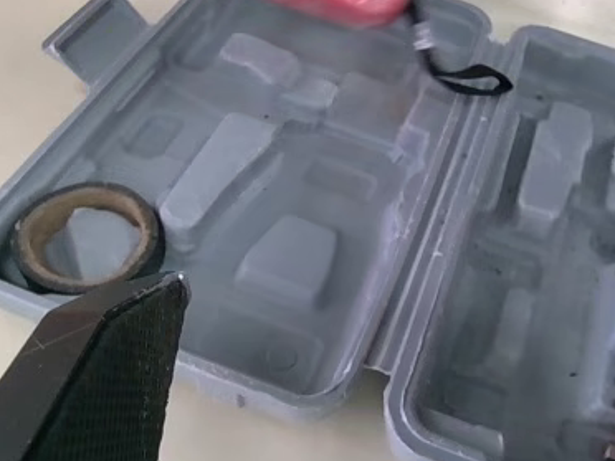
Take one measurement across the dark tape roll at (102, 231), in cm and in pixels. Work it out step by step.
Real size ≈ 4.2 cm
Endpoints: (13, 258), (156, 216)
Apparent size = sqrt((156 - 13)^2 + (258 - 216)^2) = 149 px
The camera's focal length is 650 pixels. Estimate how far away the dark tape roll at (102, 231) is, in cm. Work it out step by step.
Distance = focal length * real size / apparent size = 650 * 4.2 / 149 = 18.3 cm
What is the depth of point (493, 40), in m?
0.28
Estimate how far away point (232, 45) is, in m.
0.25
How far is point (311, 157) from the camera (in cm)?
23.6
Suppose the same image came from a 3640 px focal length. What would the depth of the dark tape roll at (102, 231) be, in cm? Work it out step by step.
Distance = focal length * real size / apparent size = 3640 * 4.2 / 149 = 102.6 cm
